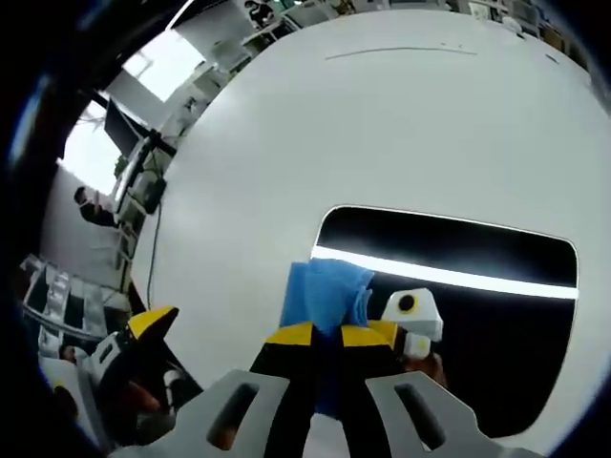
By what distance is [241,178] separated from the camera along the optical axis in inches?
9.47

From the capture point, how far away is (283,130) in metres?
0.242

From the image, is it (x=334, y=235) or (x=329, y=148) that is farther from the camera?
(x=329, y=148)

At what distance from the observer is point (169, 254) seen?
0.892ft

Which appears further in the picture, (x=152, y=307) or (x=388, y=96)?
(x=152, y=307)

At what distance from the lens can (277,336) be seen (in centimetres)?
8.6

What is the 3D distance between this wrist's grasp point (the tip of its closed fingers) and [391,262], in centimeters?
5.2

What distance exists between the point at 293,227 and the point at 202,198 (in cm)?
18.7

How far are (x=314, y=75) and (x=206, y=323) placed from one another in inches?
16.20

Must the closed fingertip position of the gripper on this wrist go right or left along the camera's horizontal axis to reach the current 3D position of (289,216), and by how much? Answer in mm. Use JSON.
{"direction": "left", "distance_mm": 37}

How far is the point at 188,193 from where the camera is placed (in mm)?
308

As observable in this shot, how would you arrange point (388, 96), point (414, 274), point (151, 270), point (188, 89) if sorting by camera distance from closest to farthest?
point (414, 274)
point (388, 96)
point (151, 270)
point (188, 89)

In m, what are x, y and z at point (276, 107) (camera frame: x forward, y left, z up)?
(0.279, 0.067, 0.206)

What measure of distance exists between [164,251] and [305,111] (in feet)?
1.083

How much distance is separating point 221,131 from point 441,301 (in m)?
0.443

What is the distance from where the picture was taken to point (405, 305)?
0.371ft

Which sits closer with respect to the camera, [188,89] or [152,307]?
[152,307]

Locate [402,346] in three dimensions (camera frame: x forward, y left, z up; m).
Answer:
(0.098, -0.051, -0.068)

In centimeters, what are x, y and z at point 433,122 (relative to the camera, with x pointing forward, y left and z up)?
(15.3, -11.6, 10.9)

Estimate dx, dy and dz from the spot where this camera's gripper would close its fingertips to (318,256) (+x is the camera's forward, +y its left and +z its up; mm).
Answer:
(25, 10, 37)

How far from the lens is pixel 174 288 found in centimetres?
23.6

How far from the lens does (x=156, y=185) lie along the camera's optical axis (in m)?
0.388

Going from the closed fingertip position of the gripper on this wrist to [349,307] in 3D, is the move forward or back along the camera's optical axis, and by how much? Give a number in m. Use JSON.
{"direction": "back", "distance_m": 0.022}

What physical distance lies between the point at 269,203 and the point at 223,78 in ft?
15.547

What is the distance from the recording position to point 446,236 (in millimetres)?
117

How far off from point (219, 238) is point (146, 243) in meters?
0.319

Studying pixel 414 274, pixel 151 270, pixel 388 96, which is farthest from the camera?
pixel 151 270
